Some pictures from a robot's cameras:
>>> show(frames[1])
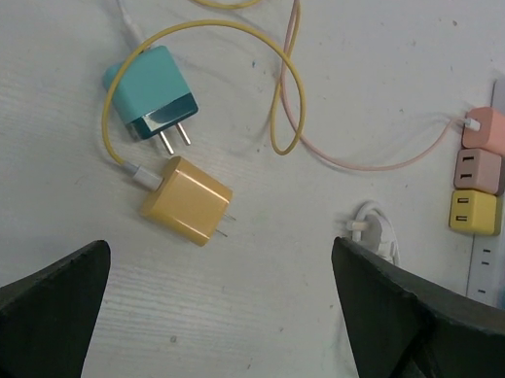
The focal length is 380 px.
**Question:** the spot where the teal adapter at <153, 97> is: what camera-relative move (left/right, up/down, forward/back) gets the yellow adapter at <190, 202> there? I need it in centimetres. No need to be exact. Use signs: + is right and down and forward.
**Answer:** -2, -6, -1

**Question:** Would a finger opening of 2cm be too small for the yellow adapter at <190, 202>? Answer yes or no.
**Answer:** yes

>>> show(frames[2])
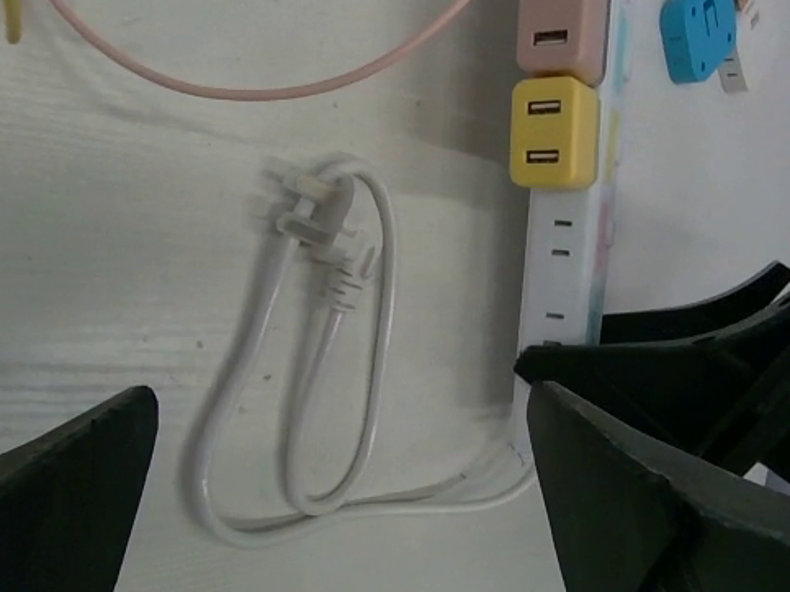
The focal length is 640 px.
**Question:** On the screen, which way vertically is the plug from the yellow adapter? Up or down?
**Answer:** up

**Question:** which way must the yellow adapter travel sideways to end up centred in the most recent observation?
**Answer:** left

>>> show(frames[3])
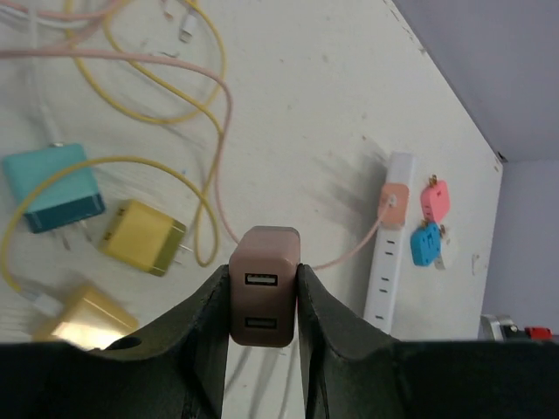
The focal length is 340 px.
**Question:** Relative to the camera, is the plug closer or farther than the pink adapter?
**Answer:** closer

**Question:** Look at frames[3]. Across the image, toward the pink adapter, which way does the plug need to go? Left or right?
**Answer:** right

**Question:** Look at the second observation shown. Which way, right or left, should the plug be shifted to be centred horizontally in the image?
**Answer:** left

